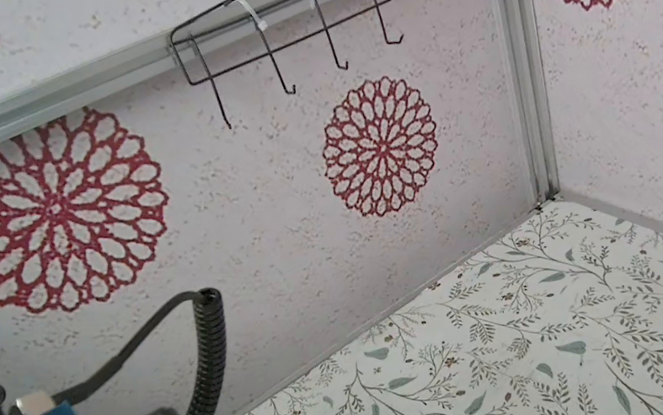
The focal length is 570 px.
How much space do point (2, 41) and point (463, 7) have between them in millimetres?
511

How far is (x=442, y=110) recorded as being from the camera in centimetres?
77.2

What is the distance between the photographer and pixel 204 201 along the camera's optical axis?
0.671 metres

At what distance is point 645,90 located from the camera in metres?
0.638

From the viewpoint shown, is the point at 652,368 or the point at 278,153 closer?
the point at 652,368

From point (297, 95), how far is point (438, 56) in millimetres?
202

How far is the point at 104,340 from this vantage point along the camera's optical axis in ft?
2.170

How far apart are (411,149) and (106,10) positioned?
38.0 centimetres

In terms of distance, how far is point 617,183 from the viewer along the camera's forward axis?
2.410 ft

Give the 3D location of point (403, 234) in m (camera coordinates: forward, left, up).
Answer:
(0.794, -0.107, -0.037)

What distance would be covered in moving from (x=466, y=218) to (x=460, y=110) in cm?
15.3

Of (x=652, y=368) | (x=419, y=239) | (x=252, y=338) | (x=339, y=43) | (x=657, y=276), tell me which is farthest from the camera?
(x=419, y=239)

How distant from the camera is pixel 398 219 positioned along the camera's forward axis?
785 millimetres

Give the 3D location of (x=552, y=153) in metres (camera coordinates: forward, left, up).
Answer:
(0.836, -0.344, 0.076)

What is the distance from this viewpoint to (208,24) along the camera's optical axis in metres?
0.600

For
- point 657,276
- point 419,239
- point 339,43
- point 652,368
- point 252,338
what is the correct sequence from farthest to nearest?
point 419,239
point 252,338
point 339,43
point 657,276
point 652,368

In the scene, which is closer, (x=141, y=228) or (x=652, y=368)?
(x=652, y=368)

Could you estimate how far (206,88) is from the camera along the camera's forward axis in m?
0.641

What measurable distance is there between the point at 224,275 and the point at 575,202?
0.503 metres

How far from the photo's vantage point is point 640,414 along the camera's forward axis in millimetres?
457

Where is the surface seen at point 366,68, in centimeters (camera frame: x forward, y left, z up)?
(71.0, -5.0, 15.8)

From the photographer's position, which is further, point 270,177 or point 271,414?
point 270,177

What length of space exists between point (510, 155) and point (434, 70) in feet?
0.622
